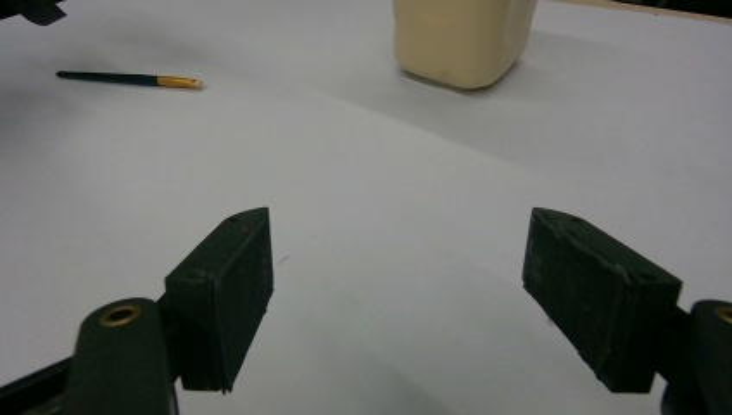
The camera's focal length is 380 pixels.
Comparing how far pixel (x=118, y=329) and the cup at (x=463, y=40) are from the camera, the nearer is pixel (x=118, y=329).
In camera coordinates, pixel (x=501, y=102) has a depth of 261 millimeters.
From the viewpoint of this photo, pixel (x=57, y=329) is 164 millimeters away.
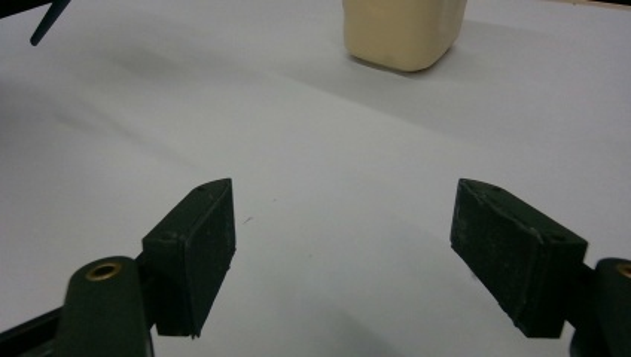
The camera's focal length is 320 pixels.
Comparing how far pixel (x=46, y=281) and the cup at (x=404, y=29) are from the camera, the nearer is pixel (x=46, y=281).
In camera coordinates, pixel (x=453, y=51) has a depth of 288 millimeters.
From the viewpoint of this photo, pixel (x=411, y=20) is 229 millimeters away.
